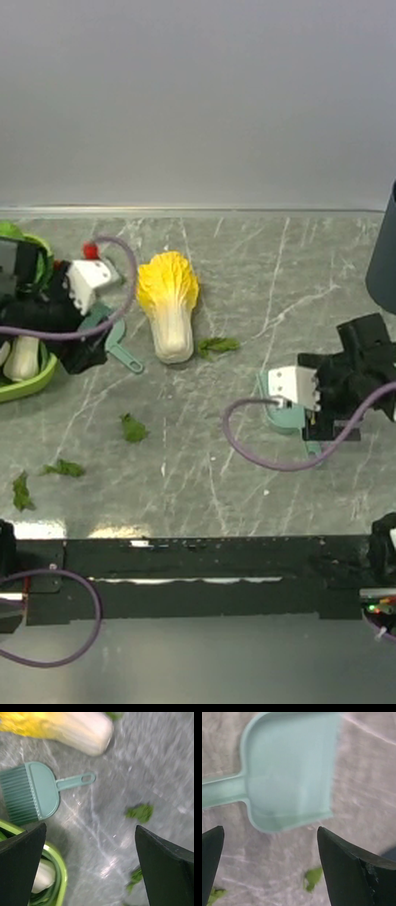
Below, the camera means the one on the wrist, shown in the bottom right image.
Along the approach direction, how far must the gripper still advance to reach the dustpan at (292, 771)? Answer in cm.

9.7

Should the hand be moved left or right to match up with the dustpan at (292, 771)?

right

